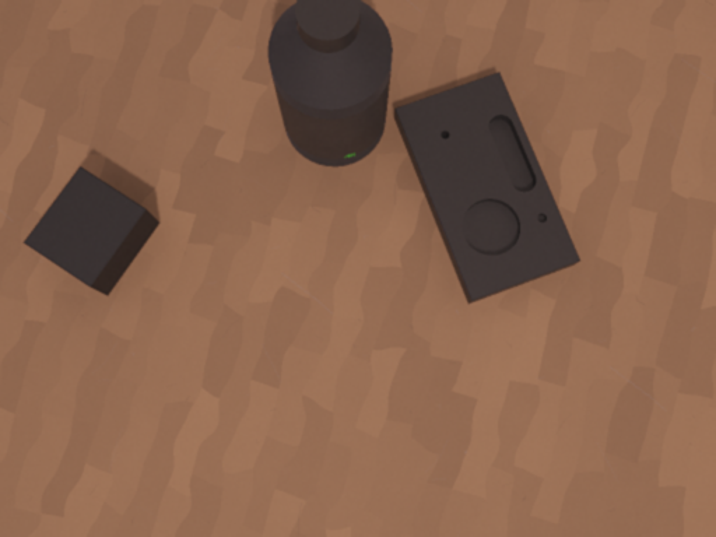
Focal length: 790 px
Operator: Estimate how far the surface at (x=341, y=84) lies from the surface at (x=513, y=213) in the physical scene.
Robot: 144mm.
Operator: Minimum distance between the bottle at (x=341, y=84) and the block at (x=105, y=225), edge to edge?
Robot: 94mm.
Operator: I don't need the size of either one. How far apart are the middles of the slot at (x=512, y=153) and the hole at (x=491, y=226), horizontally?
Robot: 48mm.
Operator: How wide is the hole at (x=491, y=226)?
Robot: 35mm.
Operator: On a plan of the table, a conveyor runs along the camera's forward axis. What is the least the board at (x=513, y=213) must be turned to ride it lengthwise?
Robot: 21°.
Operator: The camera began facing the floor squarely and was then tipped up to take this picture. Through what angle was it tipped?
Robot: 11°.
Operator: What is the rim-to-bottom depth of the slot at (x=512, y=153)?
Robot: 8mm.
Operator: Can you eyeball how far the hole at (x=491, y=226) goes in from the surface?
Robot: 6mm.
